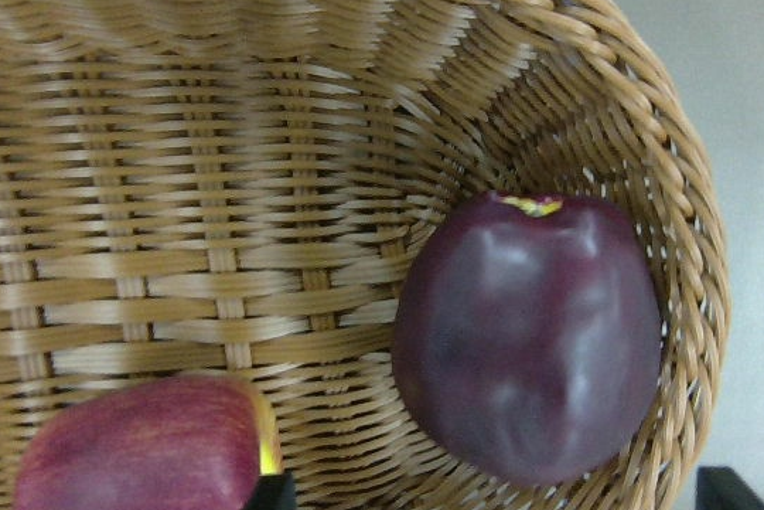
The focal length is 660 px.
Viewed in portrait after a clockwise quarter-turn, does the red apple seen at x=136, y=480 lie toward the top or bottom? Top.
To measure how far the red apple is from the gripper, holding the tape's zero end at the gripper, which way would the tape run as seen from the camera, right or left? Left.
